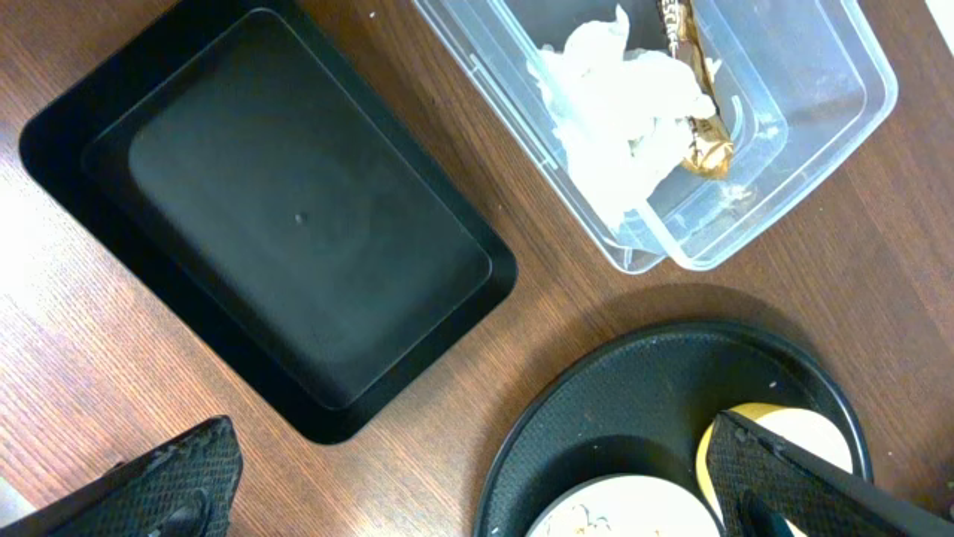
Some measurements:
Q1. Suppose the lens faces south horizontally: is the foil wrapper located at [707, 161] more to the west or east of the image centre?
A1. west

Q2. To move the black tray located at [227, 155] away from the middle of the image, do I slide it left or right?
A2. left

